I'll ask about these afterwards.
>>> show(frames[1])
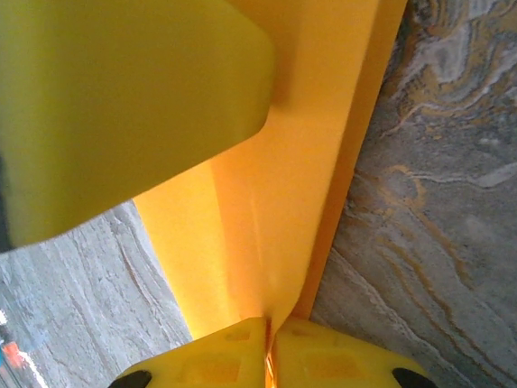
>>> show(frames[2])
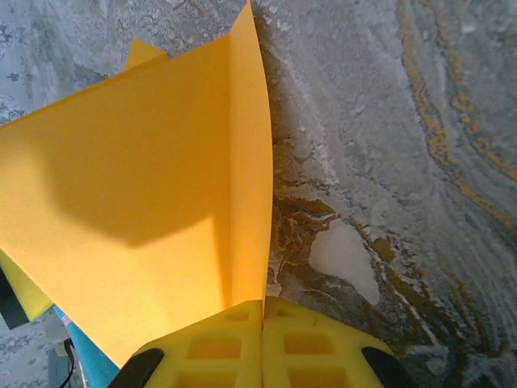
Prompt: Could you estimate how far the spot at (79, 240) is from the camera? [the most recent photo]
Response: 4.4 inches

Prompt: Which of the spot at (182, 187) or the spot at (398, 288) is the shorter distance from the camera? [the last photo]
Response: the spot at (398, 288)

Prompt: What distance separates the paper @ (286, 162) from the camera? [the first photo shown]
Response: 3.1 inches

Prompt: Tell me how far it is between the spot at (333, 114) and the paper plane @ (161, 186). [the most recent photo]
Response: 2.4 inches

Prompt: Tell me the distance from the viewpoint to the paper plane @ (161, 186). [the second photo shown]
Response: 4.2 inches

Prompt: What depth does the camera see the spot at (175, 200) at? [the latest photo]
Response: 4.2 inches

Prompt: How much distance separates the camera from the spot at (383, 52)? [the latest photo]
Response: 2.4 inches

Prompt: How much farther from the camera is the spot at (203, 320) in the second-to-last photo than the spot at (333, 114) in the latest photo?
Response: 1.4 inches

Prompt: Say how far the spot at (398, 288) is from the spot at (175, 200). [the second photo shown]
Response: 2.9 inches

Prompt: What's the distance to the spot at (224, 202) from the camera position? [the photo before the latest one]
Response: 3.6 inches

